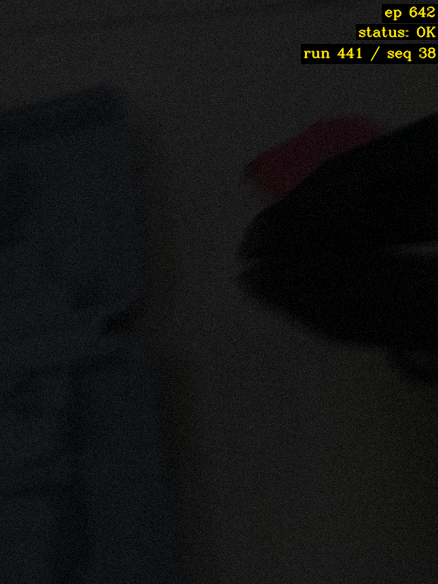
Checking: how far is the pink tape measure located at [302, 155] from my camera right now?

15.3 cm.

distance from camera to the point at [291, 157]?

15.3 cm.

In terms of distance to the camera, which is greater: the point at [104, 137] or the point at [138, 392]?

The point at [104, 137].

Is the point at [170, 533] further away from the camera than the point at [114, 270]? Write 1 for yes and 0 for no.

0

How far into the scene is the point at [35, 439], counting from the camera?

13.1 cm.

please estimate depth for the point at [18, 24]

23.7 cm.

